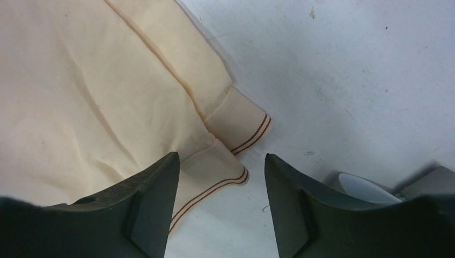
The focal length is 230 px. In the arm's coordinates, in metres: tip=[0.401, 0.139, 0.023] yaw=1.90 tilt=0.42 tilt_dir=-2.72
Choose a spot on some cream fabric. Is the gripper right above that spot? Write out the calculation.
Cream fabric: at (114, 88)
Where the gripper would land: (221, 152)
Gap right in the picture: about -0.066 m
Gap up in the picture: about 0.041 m
Picture right, in the arm's axes = (cos(yaw), sin(yaw)) = (cos(1.90), sin(1.90)) = (-0.323, 0.946)
Picture up, in the arm's axes = (-sin(yaw), cos(yaw)) = (-0.946, -0.323)
Move = gap right * picture right + gap up * picture up = -0.066 * (-0.323, 0.946) + 0.041 * (-0.946, -0.323) = (-0.017, -0.076) m
New position = tip + move = (0.401, 0.139) + (-0.017, -0.076) = (0.384, 0.063) m
Length of the move = sqrt((-0.017)^2 + (-0.076)^2) = 0.078 m
Lined up (within 0.02 m)? 0.078 >= 0.02, so no
